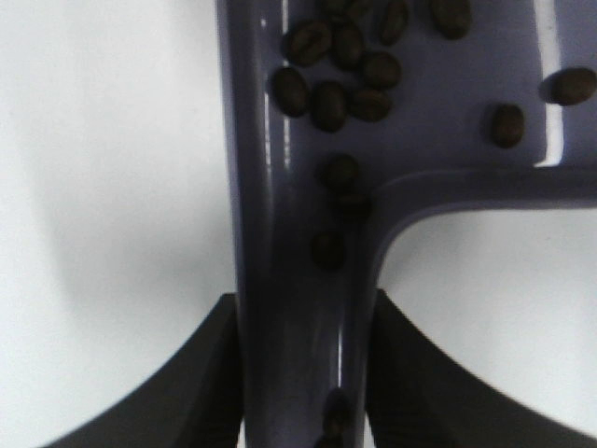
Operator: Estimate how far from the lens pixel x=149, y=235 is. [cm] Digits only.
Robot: 13.9
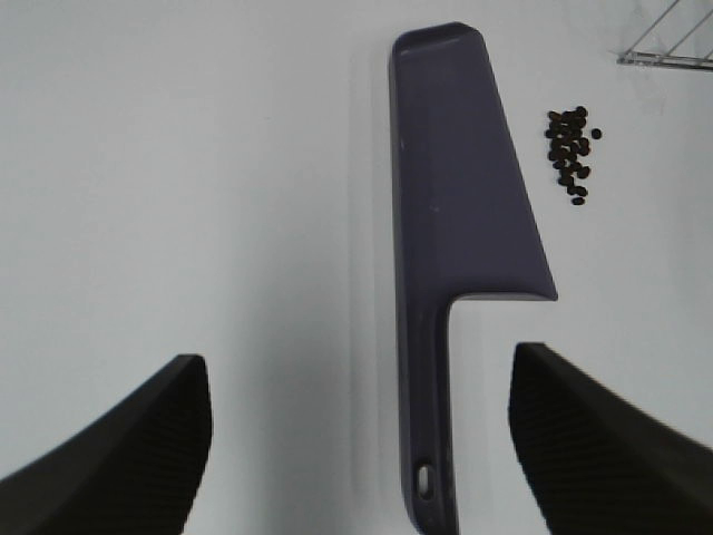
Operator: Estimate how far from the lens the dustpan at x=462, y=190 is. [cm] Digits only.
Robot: 39.9
